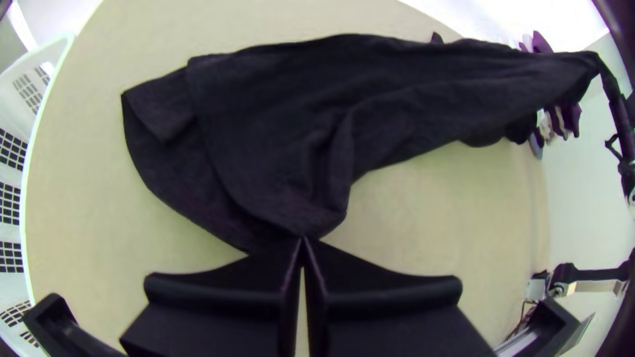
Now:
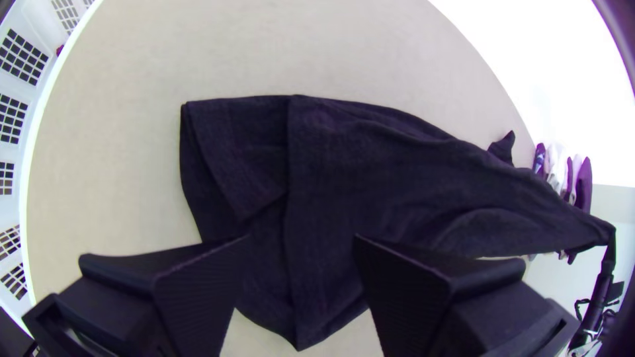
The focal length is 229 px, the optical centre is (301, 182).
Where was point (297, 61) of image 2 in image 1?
[196, 45]
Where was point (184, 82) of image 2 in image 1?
[123, 87]
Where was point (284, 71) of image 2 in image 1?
[187, 54]
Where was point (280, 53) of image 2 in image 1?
[182, 46]
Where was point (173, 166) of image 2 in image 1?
[122, 140]
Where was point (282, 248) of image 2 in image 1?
[213, 169]
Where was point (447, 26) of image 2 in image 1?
out of view
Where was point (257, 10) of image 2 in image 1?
[163, 29]
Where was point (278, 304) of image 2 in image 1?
[226, 228]
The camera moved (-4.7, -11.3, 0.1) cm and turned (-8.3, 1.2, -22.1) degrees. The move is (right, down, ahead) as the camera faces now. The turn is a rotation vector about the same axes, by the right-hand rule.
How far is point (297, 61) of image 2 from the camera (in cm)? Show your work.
Same point in image 1: (196, 45)
Lens distortion: too large to triangulate
Estimated depth ≈ 17.5 cm
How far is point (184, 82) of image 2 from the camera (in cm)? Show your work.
Same point in image 1: (123, 87)
Lens distortion: too large to triangulate
Estimated depth ≈ 14.8 cm
